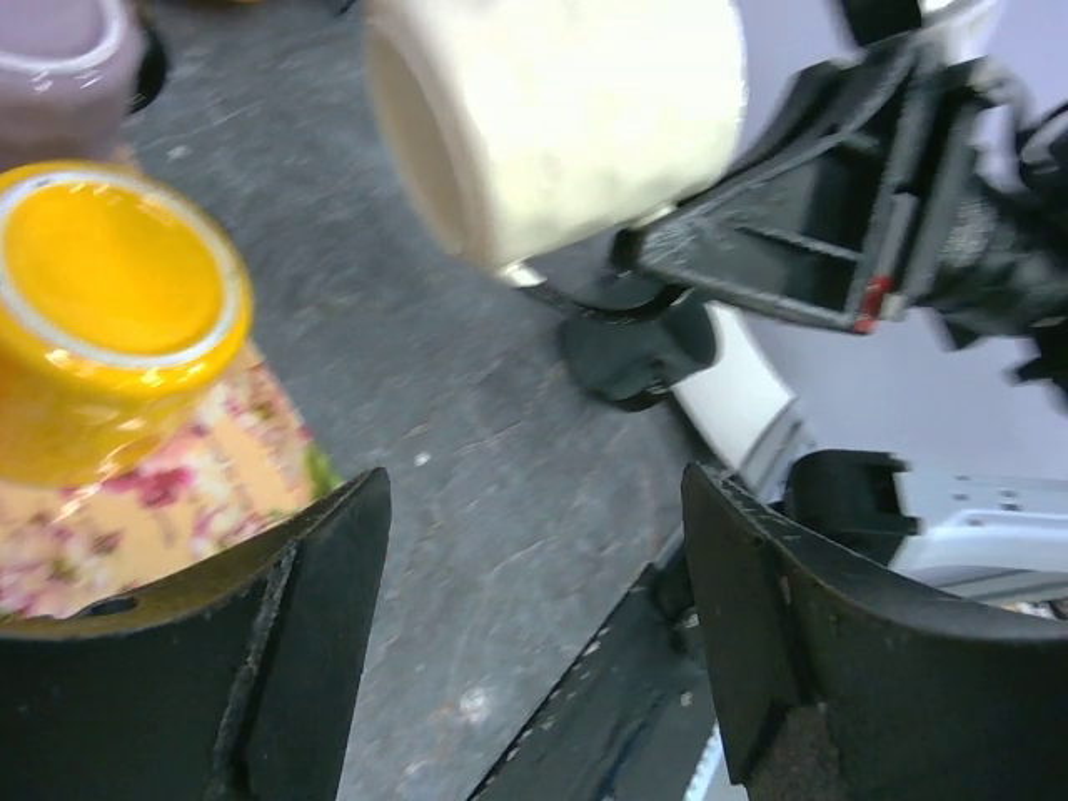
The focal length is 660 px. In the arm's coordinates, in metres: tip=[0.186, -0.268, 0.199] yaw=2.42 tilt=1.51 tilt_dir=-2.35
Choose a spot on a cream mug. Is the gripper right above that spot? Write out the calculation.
Cream mug: at (546, 124)
Spot straight below the gripper: (227, 643)
Gap right in the image ≈ -0.024 m (measured in the arm's xy plane; from this camera angle, the point appears right of the landing spot)
Gap up in the image ≈ 0.083 m
Image right, in the arm's axes = (cos(yaw), sin(yaw)) = (cos(2.42), sin(2.42)) = (-0.751, 0.661)
Image up, in the arm's axes = (-sin(yaw), cos(yaw)) = (-0.661, -0.751)
Move = gap right × image right + gap up × image up = -0.024 × (-0.751, 0.661) + 0.083 × (-0.661, -0.751) = (-0.037, -0.078) m
New position = tip + move = (0.186, -0.268) + (-0.037, -0.078) = (0.149, -0.346) m
Length of the move = √((-0.037)² + (-0.078)²) = 0.086 m
Lined up (within 0.02 m)? 0.086 ≥ 0.02, so no
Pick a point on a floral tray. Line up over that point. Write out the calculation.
Floral tray: at (246, 466)
Spot straight below the gripper: (227, 643)
Gap right in the image ≈ -0.013 m (measured in the arm's xy plane; from this camera angle, the point appears right of the landing spot)
Gap up in the image ≈ 0.074 m
Image right, in the arm's axes = (cos(yaw), sin(yaw)) = (cos(2.42), sin(2.42)) = (-0.751, 0.661)
Image up, in the arm's axes = (-sin(yaw), cos(yaw)) = (-0.661, -0.751)
Move = gap right × image right + gap up × image up = -0.013 × (-0.751, 0.661) + 0.074 × (-0.661, -0.751) = (-0.039, -0.064) m
New position = tip + move = (0.186, -0.268) + (-0.039, -0.064) = (0.147, -0.332) m
Length of the move = √((-0.039)² + (-0.064)²) = 0.075 m
Lined up already (within 0.02 m)? 0.075 ≥ 0.02, so no
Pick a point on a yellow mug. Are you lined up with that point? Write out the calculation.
Yellow mug: at (124, 287)
Spot straight below the gripper: (227, 643)
Gap right in the image ≈ -0.086 m
Gap up in the image ≈ 0.074 m
Image right, in the arm's axes = (cos(yaw), sin(yaw)) = (cos(2.42), sin(2.42)) = (-0.751, 0.661)
Image up, in the arm's axes = (-sin(yaw), cos(yaw)) = (-0.661, -0.751)
Move = gap right × image right + gap up × image up = -0.086 × (-0.751, 0.661) + 0.074 × (-0.661, -0.751) = (0.016, -0.112) m
New position = tip + move = (0.186, -0.268) + (0.016, -0.112) = (0.202, -0.380) m
Length of the move = √(0.016² + (-0.112)²) = 0.113 m
Lined up (within 0.02 m)? 0.113 ≥ 0.02, so no
